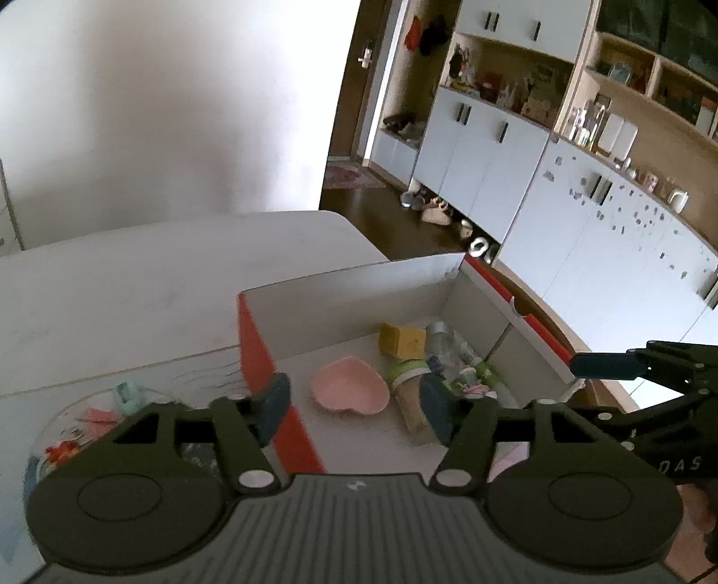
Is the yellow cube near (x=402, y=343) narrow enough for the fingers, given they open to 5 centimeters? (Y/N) Y
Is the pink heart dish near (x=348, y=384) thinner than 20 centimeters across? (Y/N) Y
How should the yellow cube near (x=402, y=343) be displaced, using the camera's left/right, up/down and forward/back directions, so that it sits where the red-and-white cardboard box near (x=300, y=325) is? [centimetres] left by 10.0 centimeters, up by 1.7 centimeters, forward by 0.7 centimeters
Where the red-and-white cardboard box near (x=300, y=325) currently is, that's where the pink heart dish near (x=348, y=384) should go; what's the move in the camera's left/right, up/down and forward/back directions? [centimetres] left by 4.7 centimeters, up by 5.7 centimeters, forward by 0.8 centimeters
